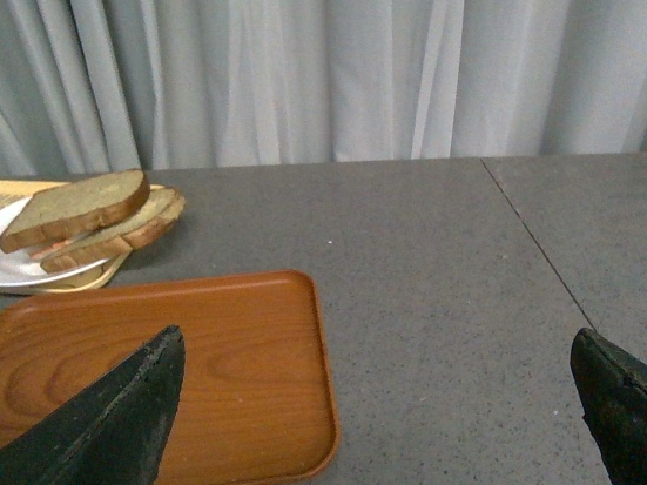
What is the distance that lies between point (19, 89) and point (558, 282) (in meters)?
0.747

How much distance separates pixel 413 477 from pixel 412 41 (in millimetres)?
522

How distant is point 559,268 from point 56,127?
0.693 meters

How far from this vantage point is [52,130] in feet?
2.276

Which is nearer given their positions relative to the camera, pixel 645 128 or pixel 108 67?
pixel 108 67

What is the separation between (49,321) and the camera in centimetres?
45.3

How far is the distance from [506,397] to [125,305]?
360 millimetres

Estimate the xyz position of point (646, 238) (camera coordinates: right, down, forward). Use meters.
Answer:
(0.382, -0.004, 0.535)

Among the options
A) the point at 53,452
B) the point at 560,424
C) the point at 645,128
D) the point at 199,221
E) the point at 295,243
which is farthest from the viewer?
the point at 645,128

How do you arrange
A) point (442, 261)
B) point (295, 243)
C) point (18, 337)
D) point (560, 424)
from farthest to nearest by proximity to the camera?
point (295, 243) → point (442, 261) → point (18, 337) → point (560, 424)

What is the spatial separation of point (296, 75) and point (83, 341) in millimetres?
442

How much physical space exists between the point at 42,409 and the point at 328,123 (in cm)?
51.1

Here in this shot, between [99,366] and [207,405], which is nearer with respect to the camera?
[207,405]

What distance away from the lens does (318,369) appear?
1.285 ft

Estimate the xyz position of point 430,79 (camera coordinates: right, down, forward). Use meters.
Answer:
(0.148, -0.226, 0.637)

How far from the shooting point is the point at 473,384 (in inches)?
14.78

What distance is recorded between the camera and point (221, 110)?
67.1cm

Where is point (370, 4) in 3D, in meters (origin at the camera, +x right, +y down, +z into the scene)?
(0.058, -0.296, 0.572)

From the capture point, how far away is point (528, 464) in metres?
0.320

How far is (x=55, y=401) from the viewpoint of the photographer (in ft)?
1.234

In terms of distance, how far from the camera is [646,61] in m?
0.634

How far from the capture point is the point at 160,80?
64.8 cm

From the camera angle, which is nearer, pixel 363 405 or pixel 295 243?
pixel 363 405
